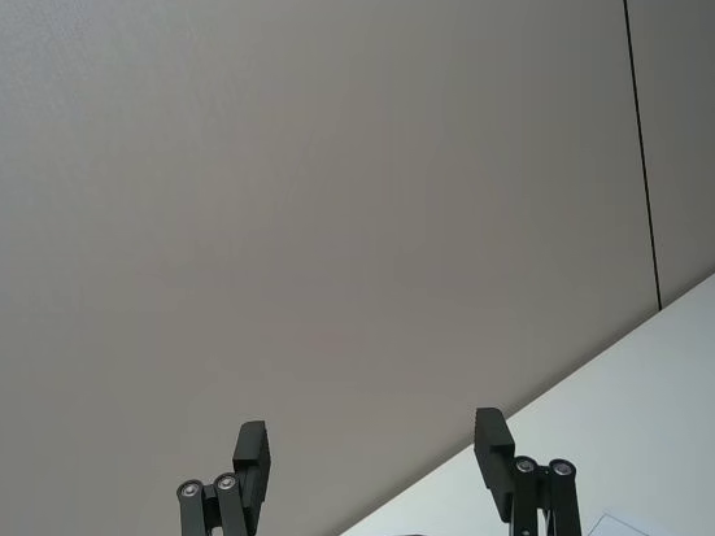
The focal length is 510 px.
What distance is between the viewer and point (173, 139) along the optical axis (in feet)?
0.960

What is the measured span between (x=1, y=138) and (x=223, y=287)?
14.1 cm

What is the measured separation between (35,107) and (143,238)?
0.086 m

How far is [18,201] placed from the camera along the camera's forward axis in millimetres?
261

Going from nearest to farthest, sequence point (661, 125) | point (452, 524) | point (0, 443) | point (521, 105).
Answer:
1. point (0, 443)
2. point (452, 524)
3. point (521, 105)
4. point (661, 125)

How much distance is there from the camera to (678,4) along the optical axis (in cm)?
49.9

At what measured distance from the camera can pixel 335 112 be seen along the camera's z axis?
33.5 cm

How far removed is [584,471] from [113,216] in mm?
350

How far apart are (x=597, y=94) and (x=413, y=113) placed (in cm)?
20.4

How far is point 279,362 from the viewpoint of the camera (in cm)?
35.0

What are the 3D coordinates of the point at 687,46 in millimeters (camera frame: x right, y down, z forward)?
(329, -222, 517)

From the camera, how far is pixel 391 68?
34.8cm

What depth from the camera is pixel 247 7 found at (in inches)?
11.69

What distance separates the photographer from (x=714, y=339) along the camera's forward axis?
0.463 meters

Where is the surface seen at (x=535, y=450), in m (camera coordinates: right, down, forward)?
(0.130, 0.134, 0.375)

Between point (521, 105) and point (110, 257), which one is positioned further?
point (521, 105)

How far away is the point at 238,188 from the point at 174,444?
0.561 ft

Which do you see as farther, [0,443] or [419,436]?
[419,436]

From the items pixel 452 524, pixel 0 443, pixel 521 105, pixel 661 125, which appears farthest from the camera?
pixel 661 125

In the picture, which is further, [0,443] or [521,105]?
[521,105]

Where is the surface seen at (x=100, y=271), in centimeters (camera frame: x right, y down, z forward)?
(-14.6, 0.2, 28.4)

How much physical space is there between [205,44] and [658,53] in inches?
17.08

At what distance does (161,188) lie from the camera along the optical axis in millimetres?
294
